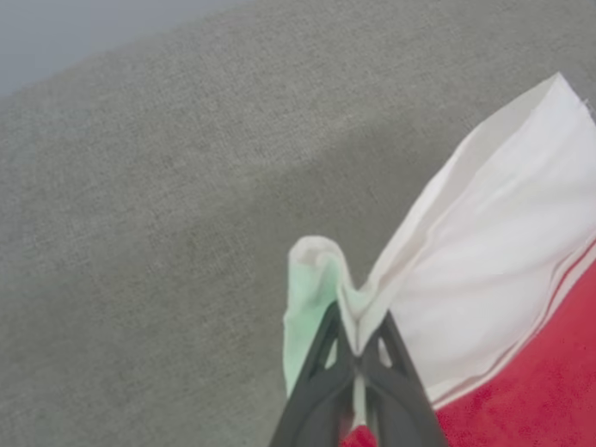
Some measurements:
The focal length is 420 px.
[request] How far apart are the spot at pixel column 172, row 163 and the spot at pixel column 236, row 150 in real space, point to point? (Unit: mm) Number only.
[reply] 34
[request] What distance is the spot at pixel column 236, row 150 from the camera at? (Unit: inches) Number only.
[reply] 9.4
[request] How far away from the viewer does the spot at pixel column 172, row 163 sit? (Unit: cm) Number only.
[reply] 23.9
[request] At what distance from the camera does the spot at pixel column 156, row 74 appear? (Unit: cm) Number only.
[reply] 26.5
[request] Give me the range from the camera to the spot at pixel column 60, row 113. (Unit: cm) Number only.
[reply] 25.9
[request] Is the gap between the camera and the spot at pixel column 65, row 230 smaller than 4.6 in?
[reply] no
